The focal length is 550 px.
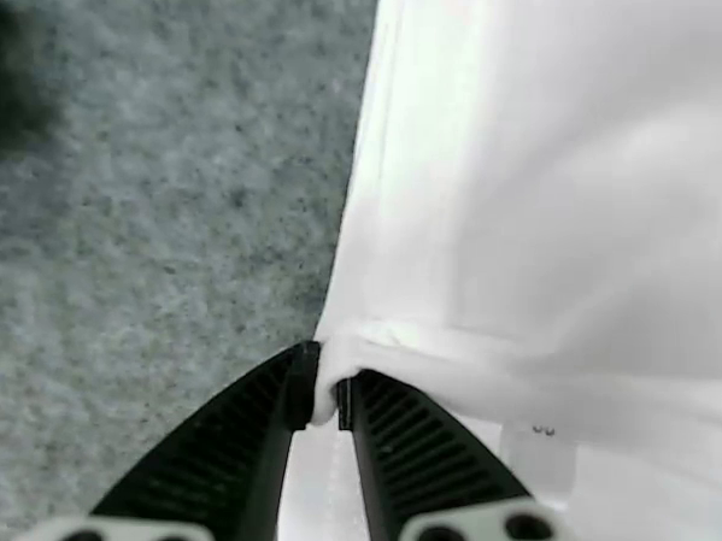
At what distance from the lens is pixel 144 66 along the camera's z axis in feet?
0.33

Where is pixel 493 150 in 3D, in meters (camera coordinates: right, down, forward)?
(0.025, -0.023, 0.105)

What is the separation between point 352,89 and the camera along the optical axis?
0.10 metres

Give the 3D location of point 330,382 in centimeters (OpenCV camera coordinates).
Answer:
(-0.7, 2.5, 12.1)

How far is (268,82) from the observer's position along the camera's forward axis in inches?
4.00

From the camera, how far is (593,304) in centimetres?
11.7

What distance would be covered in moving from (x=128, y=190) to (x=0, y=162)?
0.03 metres

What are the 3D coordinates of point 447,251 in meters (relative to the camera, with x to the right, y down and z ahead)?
(0.018, -0.004, 0.112)

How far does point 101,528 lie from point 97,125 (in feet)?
0.23

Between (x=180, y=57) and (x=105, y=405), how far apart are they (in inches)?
3.11

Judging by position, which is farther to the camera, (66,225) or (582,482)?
(582,482)

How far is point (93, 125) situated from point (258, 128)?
3.1 cm

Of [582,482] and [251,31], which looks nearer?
[251,31]

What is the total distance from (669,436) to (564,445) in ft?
0.08

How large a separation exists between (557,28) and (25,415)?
0.456ft

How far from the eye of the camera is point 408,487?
87 mm

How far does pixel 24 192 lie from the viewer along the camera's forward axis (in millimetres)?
108

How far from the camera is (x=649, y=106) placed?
103 millimetres

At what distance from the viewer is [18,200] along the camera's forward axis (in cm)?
10.8

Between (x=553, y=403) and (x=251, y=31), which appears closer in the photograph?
(x=251, y=31)

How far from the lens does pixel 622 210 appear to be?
110mm
